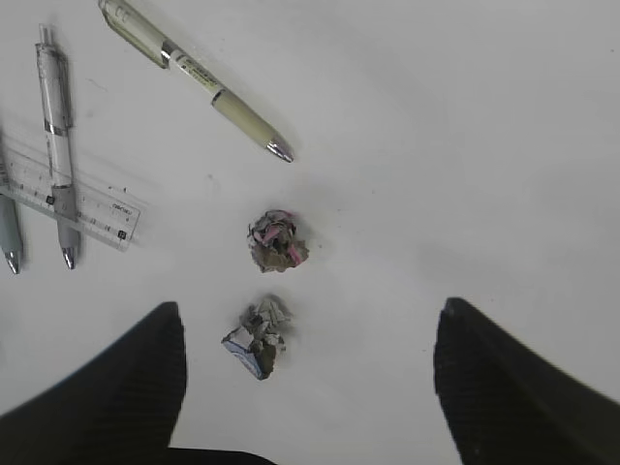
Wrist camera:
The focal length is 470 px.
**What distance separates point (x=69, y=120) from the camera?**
Point (x=69, y=120) sits about 11.6in away.

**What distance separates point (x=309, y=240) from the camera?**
Point (x=309, y=240) sits about 11.3in away.

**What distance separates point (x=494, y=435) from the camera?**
Point (x=494, y=435) sits about 3.4in away.

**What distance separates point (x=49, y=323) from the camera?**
Point (x=49, y=323) sits about 13.1in away.

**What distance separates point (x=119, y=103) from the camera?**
Point (x=119, y=103) sits about 11.3in away.

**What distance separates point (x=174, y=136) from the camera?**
Point (x=174, y=136) sits about 11.3in away.

